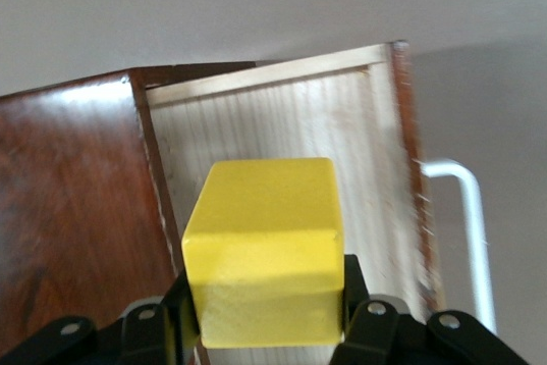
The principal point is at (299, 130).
<question>Please provide the camera-relative position of the white handle as an (x, y, z) triple in cm, using the convention x forward, y left, z up.</question>
<answer>[38.2, -17.3, -9.9]</answer>
